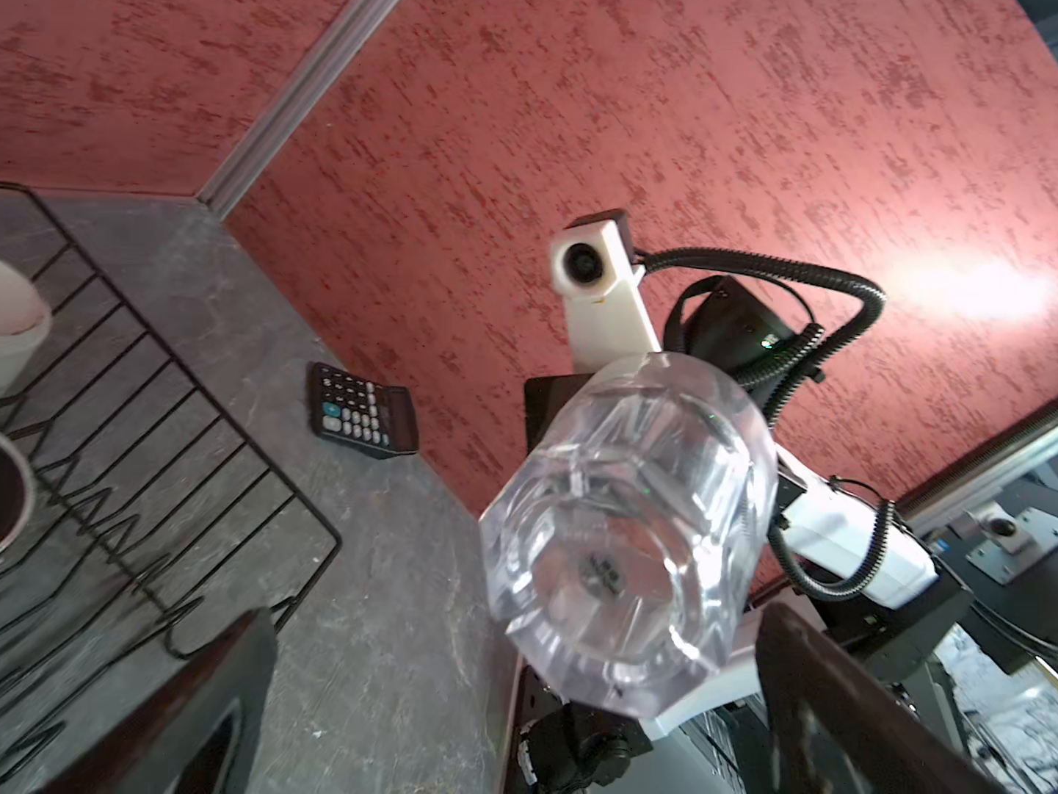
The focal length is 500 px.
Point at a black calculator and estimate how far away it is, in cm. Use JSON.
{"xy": [361, 413], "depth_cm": 66.1}
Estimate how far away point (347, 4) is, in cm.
65.5
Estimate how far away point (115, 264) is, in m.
0.518
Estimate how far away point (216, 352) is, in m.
0.556
